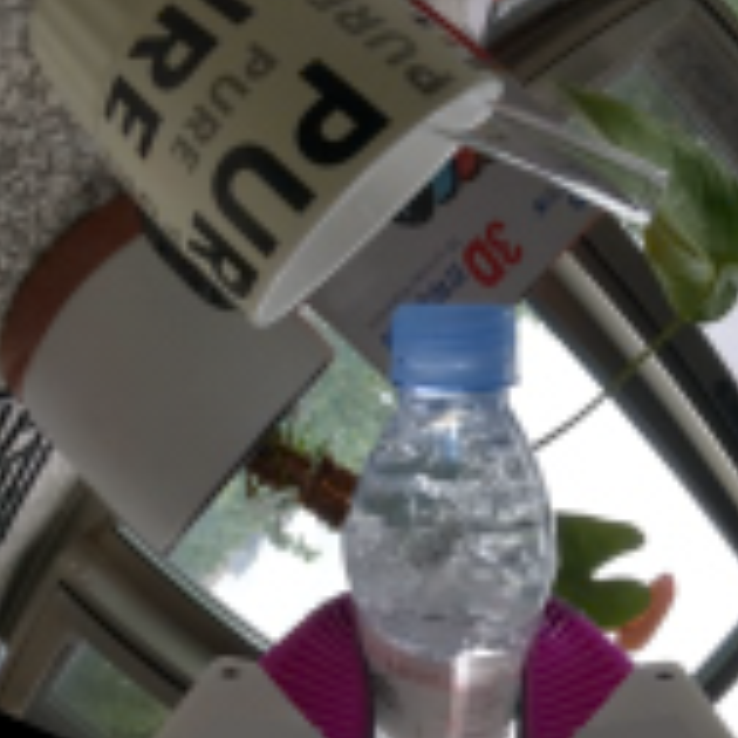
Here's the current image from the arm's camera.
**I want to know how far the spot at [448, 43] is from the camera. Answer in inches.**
3.7 inches.

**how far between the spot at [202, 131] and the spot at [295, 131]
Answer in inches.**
0.8 inches.

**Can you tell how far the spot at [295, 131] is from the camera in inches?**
3.3 inches.

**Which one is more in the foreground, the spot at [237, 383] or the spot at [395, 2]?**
The spot at [395, 2].

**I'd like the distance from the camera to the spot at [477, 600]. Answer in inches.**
3.7 inches.

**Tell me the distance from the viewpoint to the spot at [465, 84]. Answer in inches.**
3.5 inches.

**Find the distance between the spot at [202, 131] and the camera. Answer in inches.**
3.4 inches.

